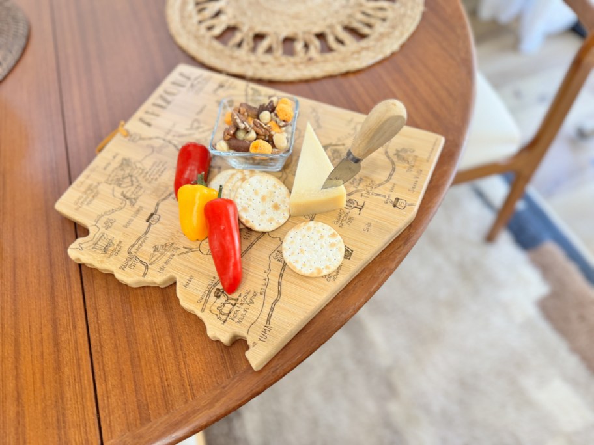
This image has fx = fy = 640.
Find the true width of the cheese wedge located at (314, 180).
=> 5.6 cm
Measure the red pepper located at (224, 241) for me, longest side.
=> 11.1 cm
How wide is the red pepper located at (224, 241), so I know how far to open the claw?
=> 3.3 cm
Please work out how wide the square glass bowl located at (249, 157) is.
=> 9.5 cm
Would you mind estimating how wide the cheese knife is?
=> 2.7 cm
